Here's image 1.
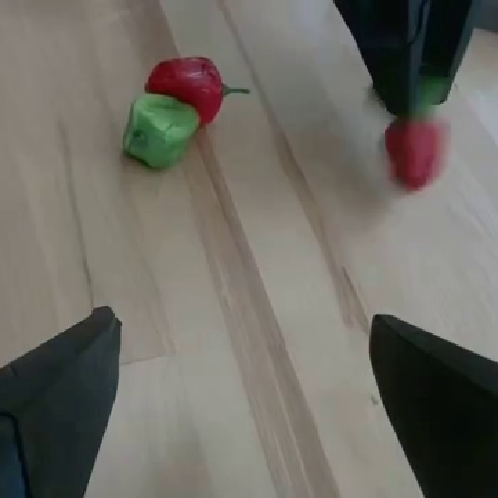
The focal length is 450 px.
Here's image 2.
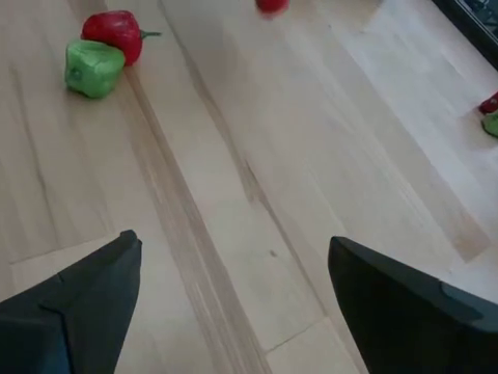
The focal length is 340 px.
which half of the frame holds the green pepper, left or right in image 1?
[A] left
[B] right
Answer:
[A]
